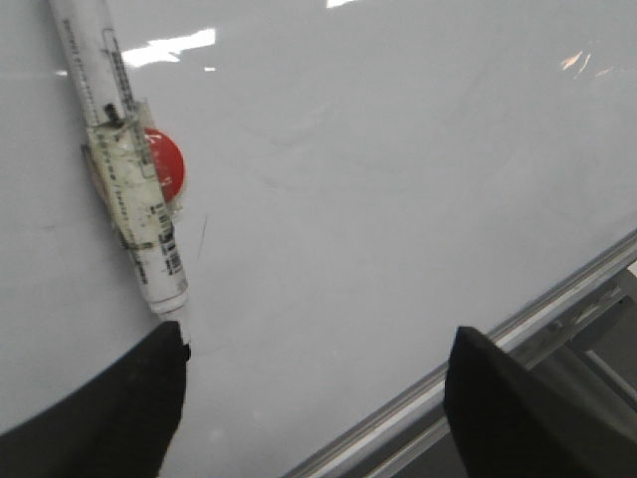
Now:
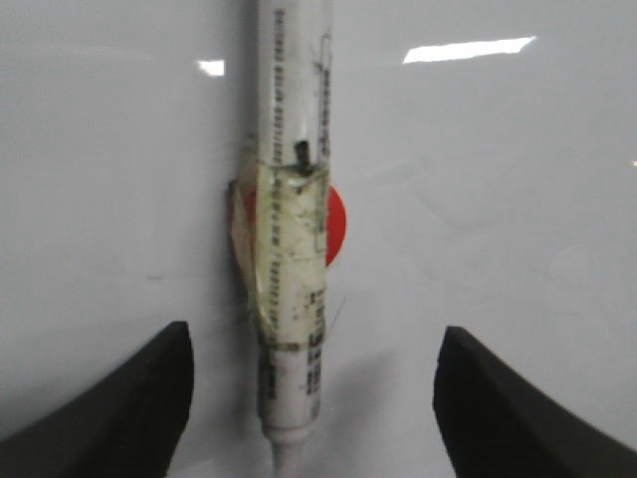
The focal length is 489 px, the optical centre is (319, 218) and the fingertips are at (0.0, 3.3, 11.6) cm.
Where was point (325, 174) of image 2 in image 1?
[136, 124]
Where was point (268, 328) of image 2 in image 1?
[128, 237]
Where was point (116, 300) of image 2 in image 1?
[26, 248]
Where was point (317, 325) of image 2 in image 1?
[163, 227]
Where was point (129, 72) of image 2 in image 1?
out of view
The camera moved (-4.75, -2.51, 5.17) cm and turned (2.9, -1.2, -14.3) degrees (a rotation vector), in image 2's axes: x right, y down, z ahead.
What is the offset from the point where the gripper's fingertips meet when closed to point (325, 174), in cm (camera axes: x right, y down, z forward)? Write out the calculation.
Match in image 1: (136, 124)
Lens distortion: small
Without the rotation = (136, 124) rotated by (-2.9, 1.2, 14.3) degrees = (175, 110)
Parallax in x = 175 − 325 = -150 px
Pixels from centre = 175 − 319 = -144 px
Depth = (focal length × move right − pixels from centre × move ahead) / parallax = (489 × (-4.75) − (-144) × 5.17) / (-150) = (-2322.75 − (-744.48)) / (-150) = -1578.27 / (-150) = 10.5 cm
Right of the camera = (x − centre x) × depth / focal length = (325 − 319) × 10.5 / 489 = 0.1 cm
Down from the camera = (y − centre y) × depth / focal length = (174 − 218) × 10.5 / 489 = -0.9 cm
From the fingertips = (right, down, depth) − fingertips = (0.1, -0.9, 10.5) − (0.0, 3.3, 11.6) = (0.1, -4.2, -1.1) cm
Would the fingertips close on that exact spot? no
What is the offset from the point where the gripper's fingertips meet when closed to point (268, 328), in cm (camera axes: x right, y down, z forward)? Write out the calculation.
Match in image 1: (128, 237)
Lens distortion: small
Without the rotation = (128, 237) rotated by (-2.9, 1.2, 14.3) degrees = (138, 215)
Parallax in x = 138 − 268 = -130 px
Pixels from centre = 138 − 319 = -181 px
Depth = (focal length × move right − pixels from centre × move ahead) / parallax = (489 × (-4.75) − (-181) × 5.17) / (-130) = (-2322.75 − (-935.77)) / (-130) = -1386.98 / (-130) = 10.7 cm
Right of the camera = (x − centre x) × depth / focal length = (268 − 319) × 10.7 / 489 = -1.1 cm
Down from the camera = (y − centre y) × depth / focal length = (328 − 218) × 10.7 / 489 = 2.4 cm
From the fingertips = (right, down, depth) − fingertips = (-1.1, 2.4, 10.7) − (0.0, 3.3, 11.6) = (-1.1, -0.9, -0.9) cm
Would the fingertips close on that exact spot? maybe
